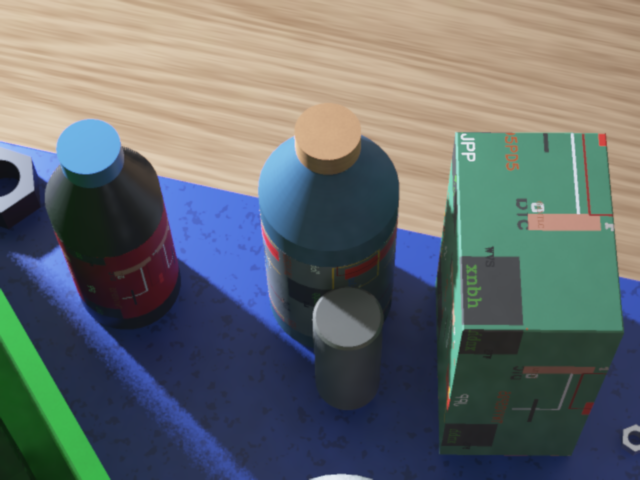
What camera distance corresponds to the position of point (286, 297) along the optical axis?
28.67 inches

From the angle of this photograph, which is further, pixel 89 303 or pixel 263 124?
pixel 263 124

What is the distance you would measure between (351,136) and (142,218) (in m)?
0.120

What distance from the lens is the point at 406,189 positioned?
152.7cm

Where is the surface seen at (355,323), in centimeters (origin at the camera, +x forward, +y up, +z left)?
(68.5, -4.0, -1.7)

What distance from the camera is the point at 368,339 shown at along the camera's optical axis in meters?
0.681

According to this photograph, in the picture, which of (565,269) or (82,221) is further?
(82,221)

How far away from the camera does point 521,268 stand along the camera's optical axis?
2.008ft

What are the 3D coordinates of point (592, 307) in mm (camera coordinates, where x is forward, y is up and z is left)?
(603, -29, -116)

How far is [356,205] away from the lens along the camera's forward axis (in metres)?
0.655

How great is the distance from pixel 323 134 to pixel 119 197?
4.31 inches

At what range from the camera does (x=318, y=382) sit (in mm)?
741

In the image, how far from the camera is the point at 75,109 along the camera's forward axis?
1581mm

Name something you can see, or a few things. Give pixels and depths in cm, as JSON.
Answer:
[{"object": "nut", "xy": [625, 441], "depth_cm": 73.4}, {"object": "cylinder", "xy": [347, 347], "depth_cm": 67.9}]

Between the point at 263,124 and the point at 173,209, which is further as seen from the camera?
the point at 263,124

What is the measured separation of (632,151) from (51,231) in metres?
0.895

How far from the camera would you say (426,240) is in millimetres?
798

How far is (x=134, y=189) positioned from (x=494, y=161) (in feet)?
0.570
